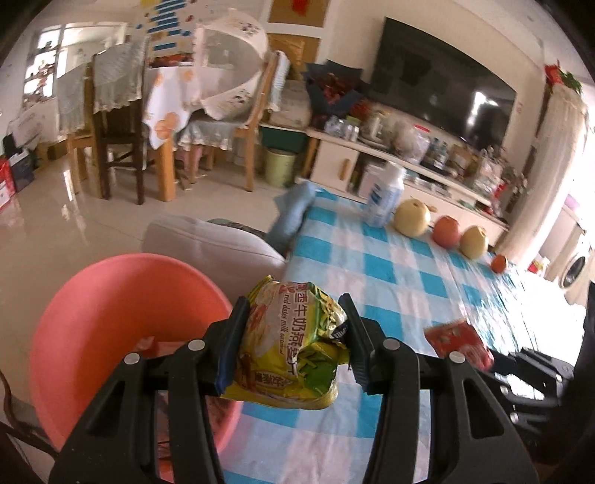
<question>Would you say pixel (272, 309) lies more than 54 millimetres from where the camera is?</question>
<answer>yes</answer>
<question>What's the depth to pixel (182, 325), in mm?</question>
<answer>about 244 millimetres</answer>
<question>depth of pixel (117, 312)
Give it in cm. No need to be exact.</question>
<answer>about 20 centimetres</answer>
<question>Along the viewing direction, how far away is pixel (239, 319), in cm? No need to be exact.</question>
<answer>about 9 centimetres</answer>
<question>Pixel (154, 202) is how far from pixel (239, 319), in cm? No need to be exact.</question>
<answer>about 136 centimetres</answer>
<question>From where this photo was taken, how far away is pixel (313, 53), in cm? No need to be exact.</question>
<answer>about 119 centimetres</answer>
